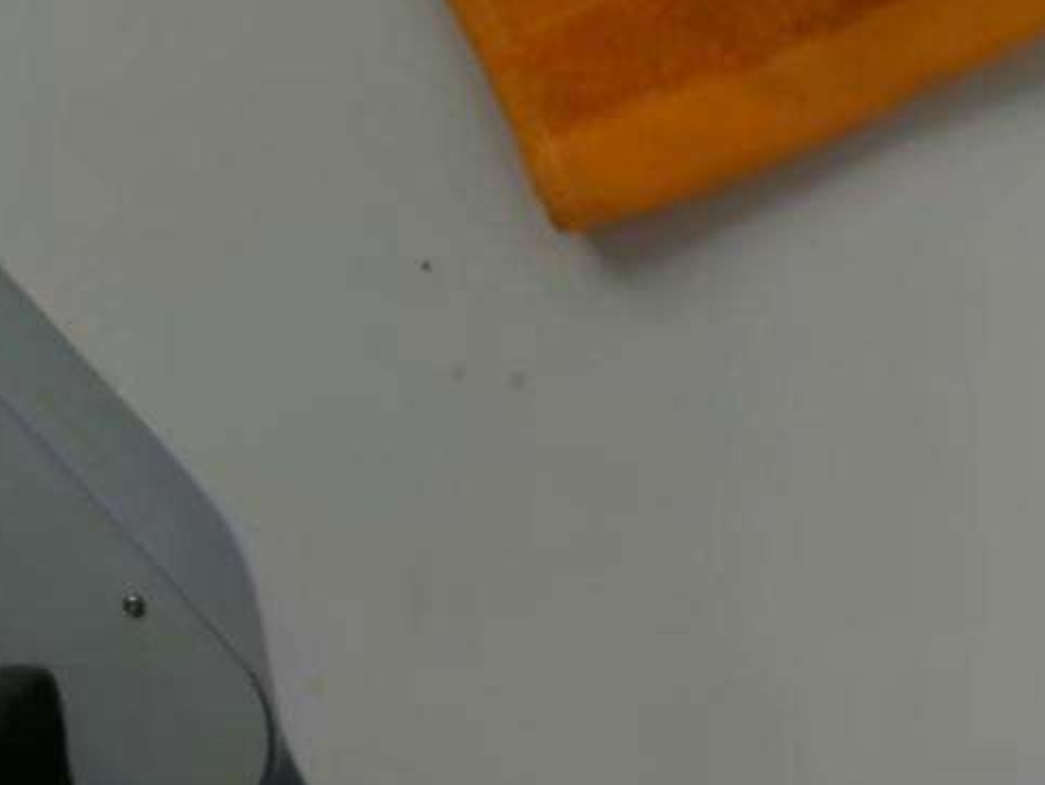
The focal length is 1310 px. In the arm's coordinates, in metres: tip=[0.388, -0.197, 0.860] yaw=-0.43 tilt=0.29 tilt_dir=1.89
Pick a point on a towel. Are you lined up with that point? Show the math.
Towel: at (686, 13)
Where the gripper would land: (667, 397)
Error right in the picture ≈ 0.001 m
Error up in the picture ≈ 0.069 m
Picture right, in the arm's axes = (cos(yaw), sin(yaw)) = (cos(-0.43), sin(-0.43)) = (0.909, -0.417)
Picture up, in the arm's axes = (-sin(yaw), cos(yaw)) = (0.417, 0.909)
Move = error right × picture right + error up × picture up = 0.001 × (0.909, -0.417) + 0.069 × (0.417, 0.909) = (0.030, 0.062) m
New position = tip + move = (0.388, -0.197) + (0.030, 0.062) = (0.418, -0.135) m
Length of the move = √(0.030² + 0.062²) = 0.069 m
Lined up (within 0.02 m)? 0.069 ≥ 0.02, so no
